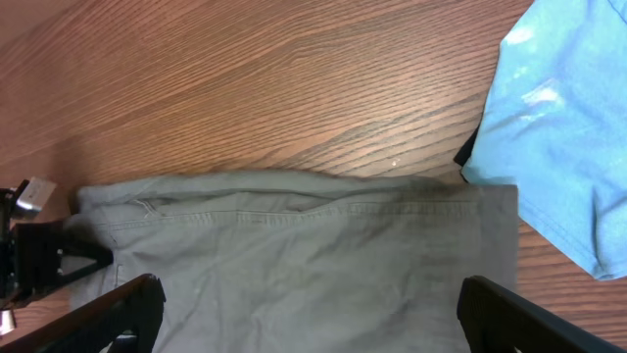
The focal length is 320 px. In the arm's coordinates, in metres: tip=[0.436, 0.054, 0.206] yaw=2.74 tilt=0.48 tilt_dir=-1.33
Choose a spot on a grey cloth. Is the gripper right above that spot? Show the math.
Grey cloth: at (308, 263)
Where the gripper would land: (379, 202)
Gap right in the picture ≈ -0.070 m
Gap up in the picture ≈ -0.066 m
Picture right, in the arm's axes = (cos(yaw), sin(yaw)) = (cos(2.74), sin(2.74)) = (-0.920, 0.391)
Picture up, in the arm's axes = (-sin(yaw), cos(yaw)) = (-0.391, -0.920)
Move = gap right · picture right + gap up · picture up = -0.070 · (-0.920, 0.391) + (-0.066) · (-0.391, -0.920) = (0.090, 0.033) m
New position = tip + move = (0.436, 0.054) + (0.090, 0.033) = (0.526, 0.087) m
Length of the move = √(0.090² + 0.033²) = 0.096 m
Lined up (within 0.02 m)? 0.096 ≥ 0.02, so no
